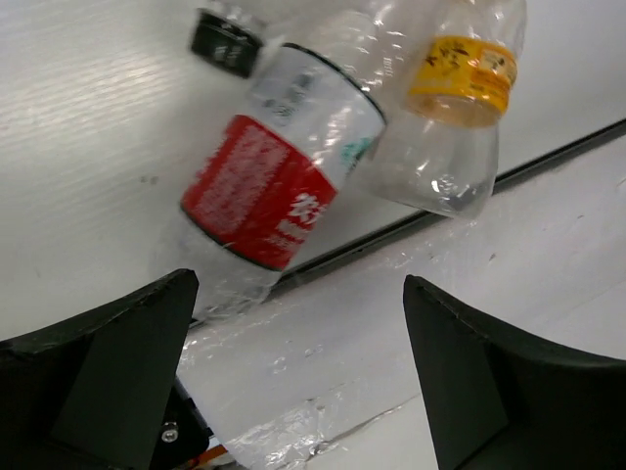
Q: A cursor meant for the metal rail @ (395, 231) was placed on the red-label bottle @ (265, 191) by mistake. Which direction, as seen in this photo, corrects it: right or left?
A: right
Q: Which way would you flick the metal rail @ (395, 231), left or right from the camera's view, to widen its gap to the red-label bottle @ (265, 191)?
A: right
